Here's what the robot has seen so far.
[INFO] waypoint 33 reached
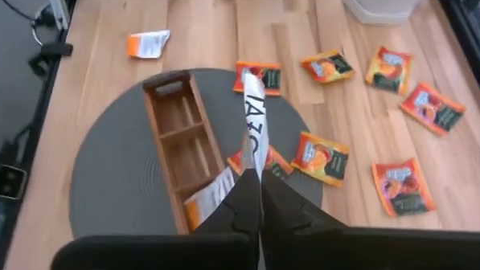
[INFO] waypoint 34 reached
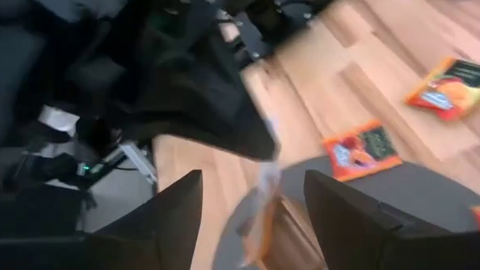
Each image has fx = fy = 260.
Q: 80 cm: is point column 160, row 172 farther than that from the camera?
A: No.
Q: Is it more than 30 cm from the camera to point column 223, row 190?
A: Yes.
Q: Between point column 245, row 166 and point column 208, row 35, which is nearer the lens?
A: Point column 208, row 35.
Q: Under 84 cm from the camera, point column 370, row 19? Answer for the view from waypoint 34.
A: Yes.
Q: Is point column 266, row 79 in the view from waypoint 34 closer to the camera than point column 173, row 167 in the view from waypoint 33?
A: No.
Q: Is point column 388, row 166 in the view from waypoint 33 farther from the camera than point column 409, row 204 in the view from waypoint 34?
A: Yes.
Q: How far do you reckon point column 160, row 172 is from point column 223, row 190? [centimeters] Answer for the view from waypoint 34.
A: About 18.0 cm.
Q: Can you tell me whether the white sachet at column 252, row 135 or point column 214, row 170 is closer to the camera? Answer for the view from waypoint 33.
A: The white sachet at column 252, row 135.
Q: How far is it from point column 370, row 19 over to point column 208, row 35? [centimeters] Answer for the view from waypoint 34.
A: About 37.3 cm.
